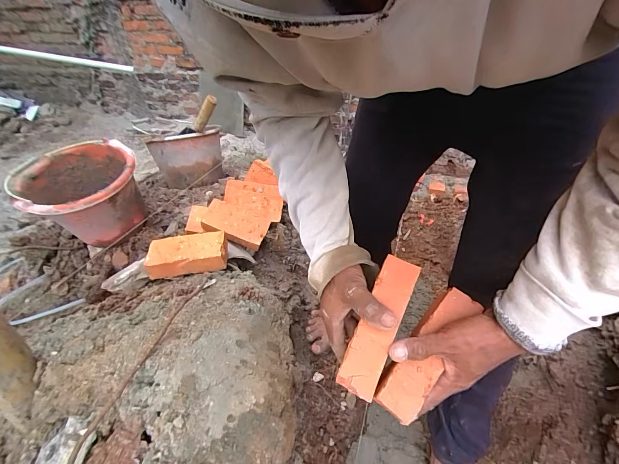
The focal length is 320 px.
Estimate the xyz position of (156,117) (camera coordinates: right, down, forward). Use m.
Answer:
(-0.994, -0.745, 2.093)

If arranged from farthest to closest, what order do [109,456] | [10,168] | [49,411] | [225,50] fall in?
[10,168] > [49,411] > [109,456] > [225,50]

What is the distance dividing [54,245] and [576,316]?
117.6 centimetres

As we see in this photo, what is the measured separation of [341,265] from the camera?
14.58 inches

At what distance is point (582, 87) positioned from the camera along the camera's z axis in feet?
1.24

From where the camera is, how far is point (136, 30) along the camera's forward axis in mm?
1888

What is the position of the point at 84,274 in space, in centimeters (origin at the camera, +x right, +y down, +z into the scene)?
(-60.6, 11.5, 86.6)

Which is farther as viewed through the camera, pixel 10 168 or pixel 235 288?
pixel 10 168

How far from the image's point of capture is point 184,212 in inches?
38.09

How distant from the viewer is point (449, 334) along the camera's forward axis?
1.087ft

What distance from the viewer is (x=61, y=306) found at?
2.564ft

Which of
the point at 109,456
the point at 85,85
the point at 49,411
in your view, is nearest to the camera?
the point at 109,456

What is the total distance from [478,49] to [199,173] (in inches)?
41.02

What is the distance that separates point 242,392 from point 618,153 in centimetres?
42.1

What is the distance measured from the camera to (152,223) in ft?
3.14

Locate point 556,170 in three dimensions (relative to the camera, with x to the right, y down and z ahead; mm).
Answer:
(304, -76, 397)

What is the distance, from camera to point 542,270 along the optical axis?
0.30m

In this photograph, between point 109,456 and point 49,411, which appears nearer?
point 109,456

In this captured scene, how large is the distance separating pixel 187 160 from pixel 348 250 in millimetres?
908

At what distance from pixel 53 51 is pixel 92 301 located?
225.8cm

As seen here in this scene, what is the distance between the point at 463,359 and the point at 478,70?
0.27 metres

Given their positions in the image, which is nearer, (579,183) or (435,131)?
(579,183)

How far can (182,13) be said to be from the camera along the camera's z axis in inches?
10.26
